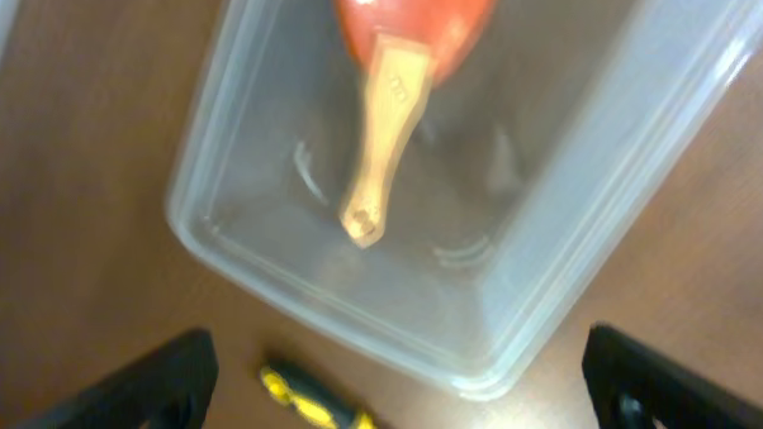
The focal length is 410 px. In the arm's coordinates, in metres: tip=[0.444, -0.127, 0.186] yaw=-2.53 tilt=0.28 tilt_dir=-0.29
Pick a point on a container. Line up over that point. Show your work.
Container: pixel (574, 101)
Going straight down, the gripper lands at: (453, 186)
Offset right in the picture ≈ 0.074 m
Offset up in the picture ≈ 0.057 m
Picture right, in the arm's axes = (cos(yaw), sin(yaw)) = (cos(-2.53), sin(-2.53)) = (-0.819, -0.574)
Picture up, in the arm's axes = (-sin(yaw), cos(yaw)) = (0.574, -0.819)
Move = offset right × picture right + offset up × picture up = 0.074 × (-0.819, -0.574) + 0.057 × (0.574, -0.819) = (-0.028, -0.089) m
Target = tip + move = (0.444, -0.127) + (-0.028, -0.089) = (0.416, -0.216) m
Length of the move = √((-0.028)² + (-0.089)²) = 0.093 m
Lined up before moving (within 0.02 m)? 0.093 ≥ 0.02, so no
